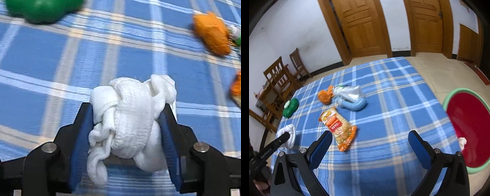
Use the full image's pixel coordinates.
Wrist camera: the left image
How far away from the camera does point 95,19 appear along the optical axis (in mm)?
210

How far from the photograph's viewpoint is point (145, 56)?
0.647 feet

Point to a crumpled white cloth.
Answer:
(131, 119)

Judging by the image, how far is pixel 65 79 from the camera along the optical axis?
0.168m

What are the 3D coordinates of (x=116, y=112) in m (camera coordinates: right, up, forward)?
(-0.002, -0.007, 0.104)

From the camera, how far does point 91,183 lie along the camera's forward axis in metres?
0.134

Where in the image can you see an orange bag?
(213, 33)

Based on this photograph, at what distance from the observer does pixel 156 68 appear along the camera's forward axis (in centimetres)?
19.3

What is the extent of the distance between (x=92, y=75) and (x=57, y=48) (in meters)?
0.043

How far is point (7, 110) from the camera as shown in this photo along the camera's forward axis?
144 mm

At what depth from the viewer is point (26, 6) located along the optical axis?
17.3 cm

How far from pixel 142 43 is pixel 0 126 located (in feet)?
0.512

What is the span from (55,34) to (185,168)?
0.171 metres

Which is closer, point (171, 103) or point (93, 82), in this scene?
point (171, 103)

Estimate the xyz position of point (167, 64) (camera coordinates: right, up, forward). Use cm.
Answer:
(4.7, 3.2, 19.8)

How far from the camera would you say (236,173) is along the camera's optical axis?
0.226 feet

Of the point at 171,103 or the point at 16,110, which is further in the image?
the point at 16,110

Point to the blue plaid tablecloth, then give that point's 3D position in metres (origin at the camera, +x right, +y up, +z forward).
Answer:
(4, 96), at (-0.094, -0.003, 0.148)

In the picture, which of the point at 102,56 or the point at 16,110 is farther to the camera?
the point at 102,56

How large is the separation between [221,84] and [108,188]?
152mm
